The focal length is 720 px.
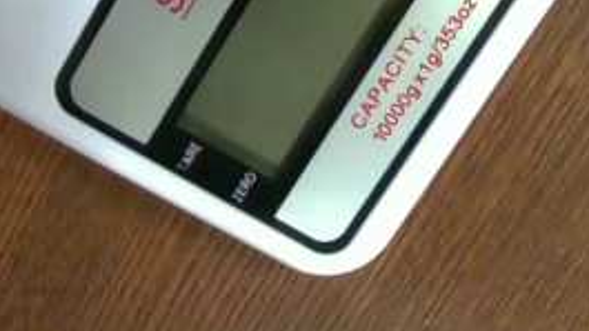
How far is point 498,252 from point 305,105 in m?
0.05

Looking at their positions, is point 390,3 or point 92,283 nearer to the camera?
point 390,3

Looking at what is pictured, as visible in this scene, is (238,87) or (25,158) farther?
(25,158)

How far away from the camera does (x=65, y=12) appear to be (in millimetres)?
119

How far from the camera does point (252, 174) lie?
0.414 ft

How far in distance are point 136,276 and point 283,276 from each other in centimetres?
3.0

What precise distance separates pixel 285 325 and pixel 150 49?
0.06m

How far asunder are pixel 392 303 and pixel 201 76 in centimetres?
6.2

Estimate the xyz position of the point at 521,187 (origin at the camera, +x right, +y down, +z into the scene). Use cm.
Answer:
(4.6, 0.4, 14.1)

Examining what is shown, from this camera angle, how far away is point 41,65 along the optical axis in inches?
4.77

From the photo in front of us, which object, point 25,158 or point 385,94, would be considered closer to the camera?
point 385,94

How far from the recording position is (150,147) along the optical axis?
12.5 centimetres

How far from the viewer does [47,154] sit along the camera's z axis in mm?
148

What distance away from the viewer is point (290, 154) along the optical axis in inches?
4.94

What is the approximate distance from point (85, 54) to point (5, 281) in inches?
2.32

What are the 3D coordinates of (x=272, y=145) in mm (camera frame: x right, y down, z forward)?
(-3, -3, 125)

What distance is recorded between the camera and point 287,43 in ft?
0.40

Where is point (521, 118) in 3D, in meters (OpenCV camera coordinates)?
(0.045, -0.009, 0.138)

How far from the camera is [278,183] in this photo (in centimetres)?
12.7

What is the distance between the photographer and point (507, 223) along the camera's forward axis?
0.14 meters

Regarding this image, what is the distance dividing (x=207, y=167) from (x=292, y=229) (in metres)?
0.02
